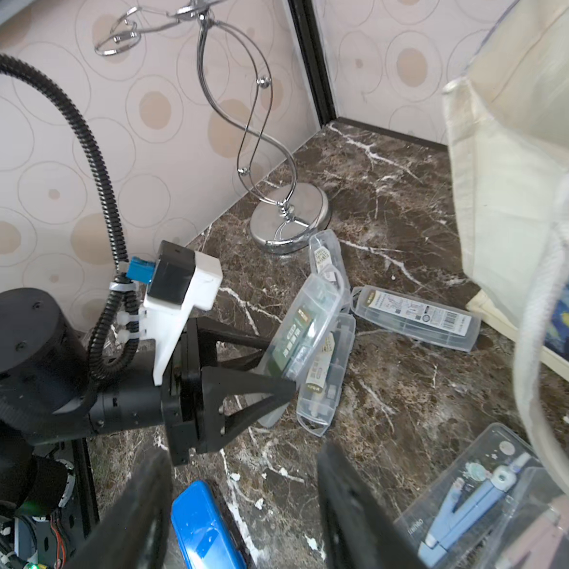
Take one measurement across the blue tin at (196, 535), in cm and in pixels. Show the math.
Actual span ≈ 5.5 cm
Endpoints: (178, 544), (225, 523)
Span in pixels = √((225 - 178)² + (544 - 523)²) = 51 px
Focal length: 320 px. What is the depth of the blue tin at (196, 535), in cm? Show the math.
Distance from the camera = focal length × actual span / span in pixels = 320 × 5.5 / 51 = 34.5 cm
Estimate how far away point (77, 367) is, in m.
0.214
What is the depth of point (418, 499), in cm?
28.5
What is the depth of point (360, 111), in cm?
67.3
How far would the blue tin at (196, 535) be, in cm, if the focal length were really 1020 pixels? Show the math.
Distance from the camera = focal length × actual span / span in pixels = 1020 × 5.5 / 51 = 110.0 cm
